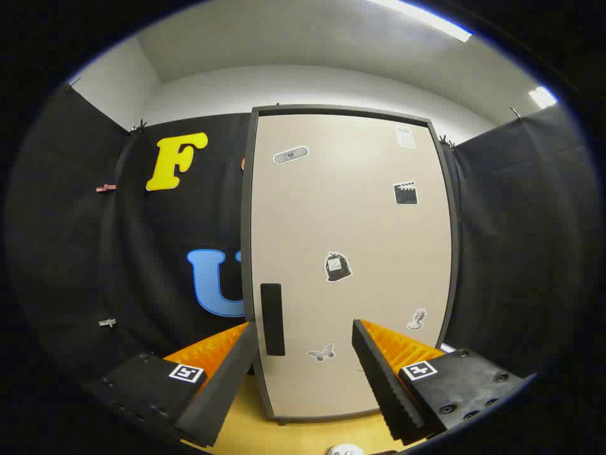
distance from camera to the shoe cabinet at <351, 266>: 10.7in.
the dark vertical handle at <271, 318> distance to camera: 10.4in.
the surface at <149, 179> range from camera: 26.4in.
